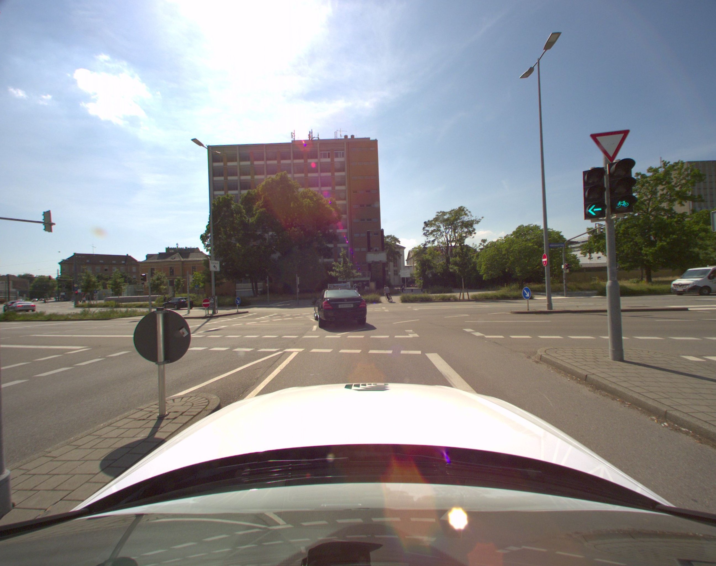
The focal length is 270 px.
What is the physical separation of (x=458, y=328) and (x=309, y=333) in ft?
15.9

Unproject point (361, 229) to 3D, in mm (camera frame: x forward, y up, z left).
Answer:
(67453, 12873, 373)

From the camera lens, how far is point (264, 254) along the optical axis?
38490 millimetres

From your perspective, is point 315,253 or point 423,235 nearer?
point 315,253

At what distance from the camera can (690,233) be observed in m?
30.4

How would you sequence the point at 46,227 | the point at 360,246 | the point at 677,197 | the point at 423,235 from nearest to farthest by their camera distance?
the point at 46,227, the point at 677,197, the point at 423,235, the point at 360,246

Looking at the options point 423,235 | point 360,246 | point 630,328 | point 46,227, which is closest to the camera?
point 630,328

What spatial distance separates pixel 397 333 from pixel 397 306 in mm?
13964

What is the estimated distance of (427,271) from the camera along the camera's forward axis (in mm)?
66798

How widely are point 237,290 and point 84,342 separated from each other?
159ft

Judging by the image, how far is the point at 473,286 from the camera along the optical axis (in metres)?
45.1

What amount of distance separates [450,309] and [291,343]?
11.9 meters

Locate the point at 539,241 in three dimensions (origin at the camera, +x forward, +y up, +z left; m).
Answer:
(30.18, 4.44, -19.84)

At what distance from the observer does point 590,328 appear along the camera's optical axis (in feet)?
26.0

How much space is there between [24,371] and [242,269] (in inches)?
1273

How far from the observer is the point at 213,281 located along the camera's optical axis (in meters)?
35.1

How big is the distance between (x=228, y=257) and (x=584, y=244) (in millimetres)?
56259

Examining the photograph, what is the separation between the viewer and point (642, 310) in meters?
11.7

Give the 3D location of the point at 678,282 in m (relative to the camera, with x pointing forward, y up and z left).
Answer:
(21.98, -0.07, -25.86)

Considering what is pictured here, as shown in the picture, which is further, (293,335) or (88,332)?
(88,332)

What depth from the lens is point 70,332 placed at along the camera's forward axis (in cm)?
1269

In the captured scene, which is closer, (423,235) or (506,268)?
(506,268)

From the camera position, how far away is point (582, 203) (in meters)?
4.52
